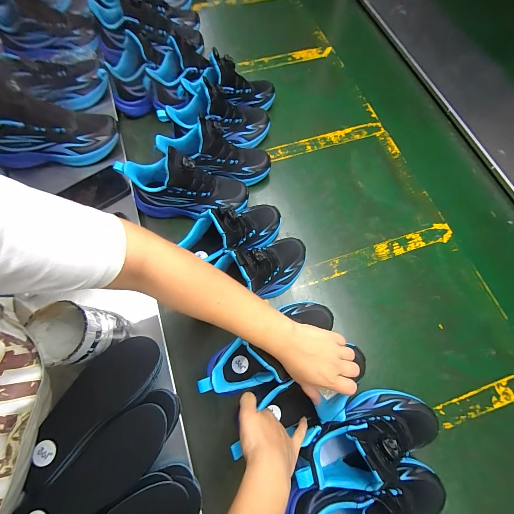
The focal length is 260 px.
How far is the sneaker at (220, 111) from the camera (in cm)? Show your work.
Edges: (165, 109), (270, 125)
True size parallel to the image plane ≈ 22.1 cm
Apparent size = √((270 − 165)² + (125 − 109)²) = 106 px
Depth = focal length × true size / apparent size = 260 × 22.1 / 106 = 54.2 cm
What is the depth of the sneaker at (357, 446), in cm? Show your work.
Edges: (304, 488), (406, 393)
True size parallel to the image plane ≈ 19.8 cm
Apparent size = √((406 − 304)² + (488 − 393)²) = 139 px
Depth = focal length × true size / apparent size = 260 × 19.8 / 139 = 37.0 cm
